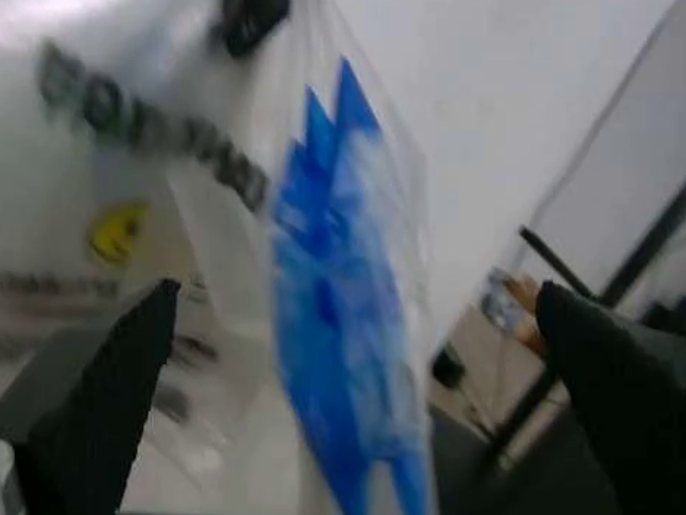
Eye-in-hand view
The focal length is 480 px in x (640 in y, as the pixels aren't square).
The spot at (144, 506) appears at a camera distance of 60.5 centimetres.
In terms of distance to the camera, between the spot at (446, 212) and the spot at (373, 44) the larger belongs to the spot at (446, 212).
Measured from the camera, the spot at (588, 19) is 60.1 centimetres away.
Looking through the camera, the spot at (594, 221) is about 127.1 centimetres away.
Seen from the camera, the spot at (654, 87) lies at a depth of 116.5 centimetres.
